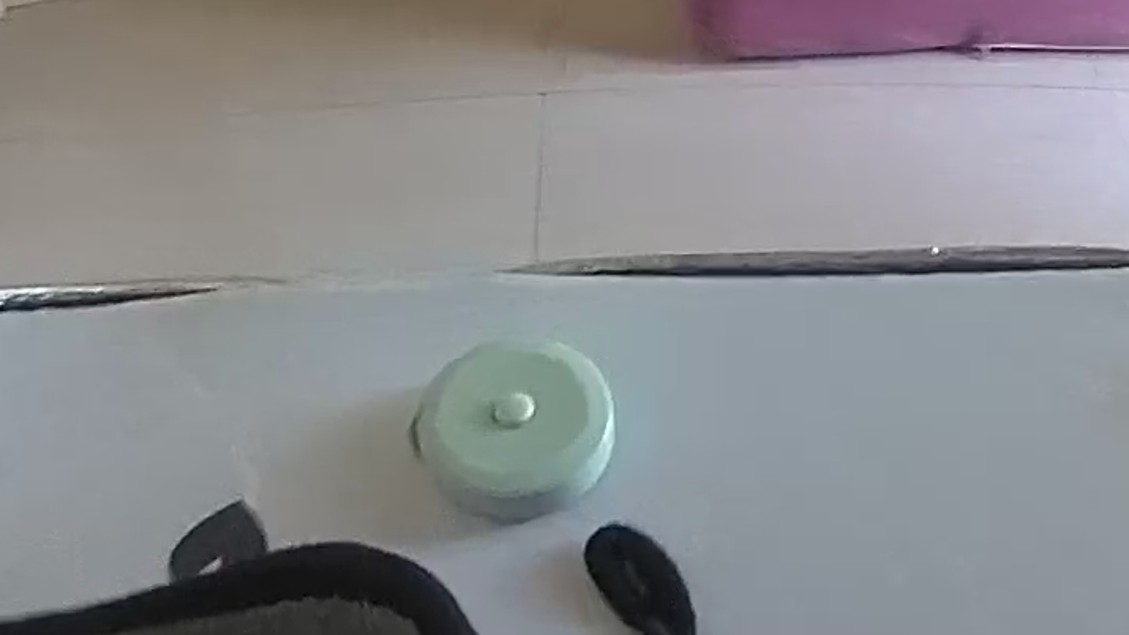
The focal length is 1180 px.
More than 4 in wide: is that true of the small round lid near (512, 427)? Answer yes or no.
No.
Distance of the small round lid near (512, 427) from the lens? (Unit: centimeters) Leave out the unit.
29.5
